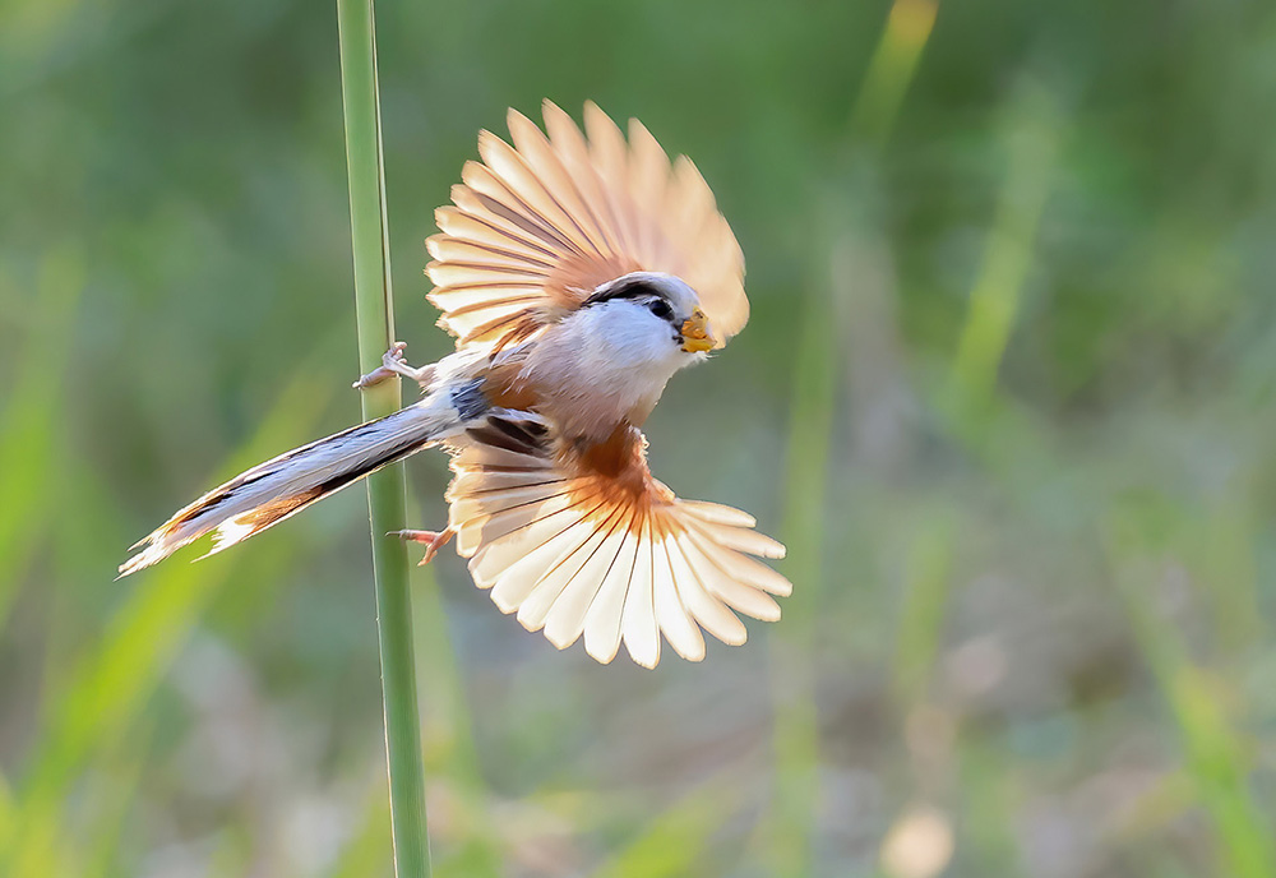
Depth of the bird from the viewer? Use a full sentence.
Along the camera's viewing axis, the bird is 45.1 cm out.
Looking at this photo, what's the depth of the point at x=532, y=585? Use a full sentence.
The camera is separated from the point at x=532, y=585 by 43.9 cm.
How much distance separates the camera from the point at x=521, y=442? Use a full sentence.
Relative to the camera, the point at x=521, y=442 sits at a depth of 45.0 cm.
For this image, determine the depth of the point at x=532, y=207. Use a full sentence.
In this image, the depth of the point at x=532, y=207 is roughly 46.1 cm.
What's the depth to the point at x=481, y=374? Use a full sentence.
Seen from the camera, the point at x=481, y=374 lies at a depth of 46.2 cm.
